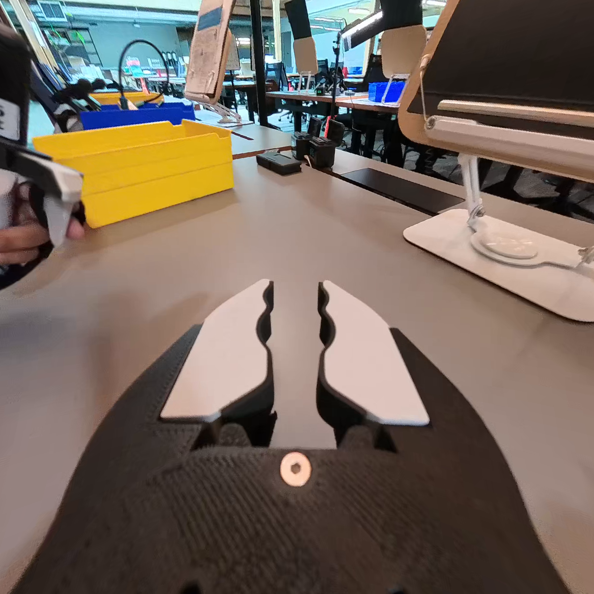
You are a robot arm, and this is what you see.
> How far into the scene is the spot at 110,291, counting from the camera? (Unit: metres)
About 0.288 m.
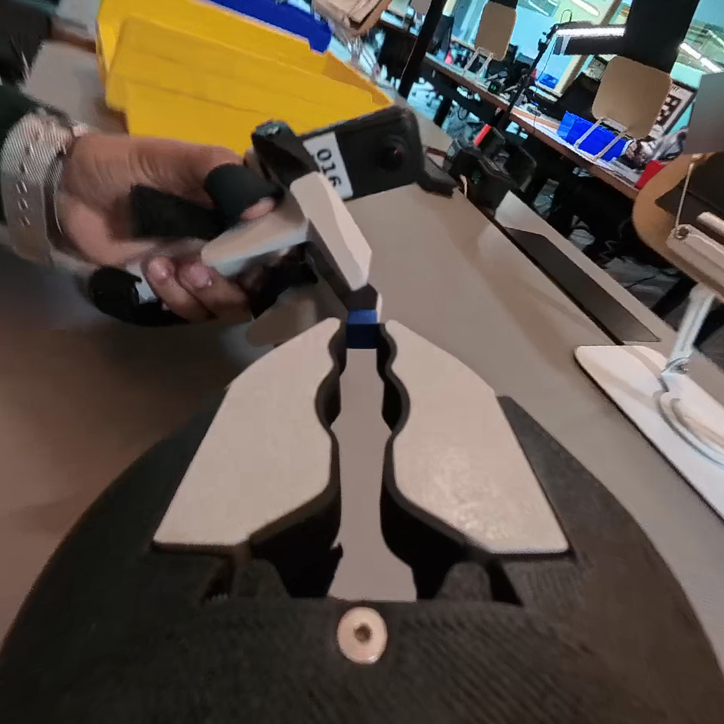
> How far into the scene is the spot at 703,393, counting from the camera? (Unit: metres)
About 0.451 m.
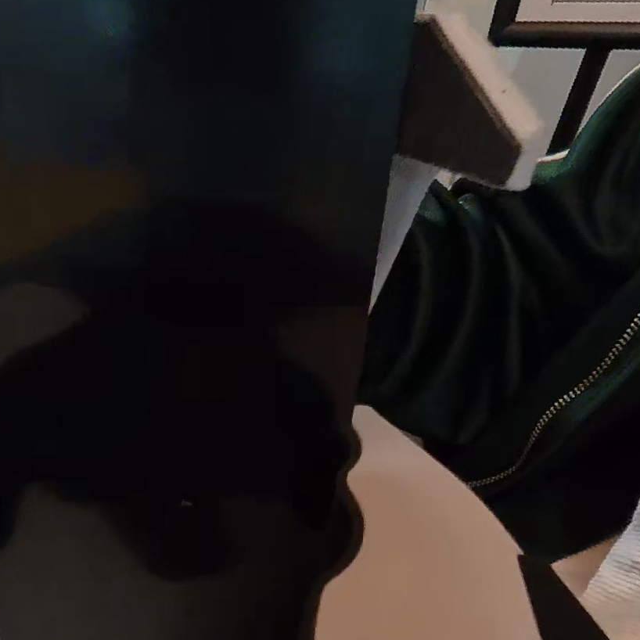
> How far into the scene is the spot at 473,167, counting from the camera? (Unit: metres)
About 0.086 m.
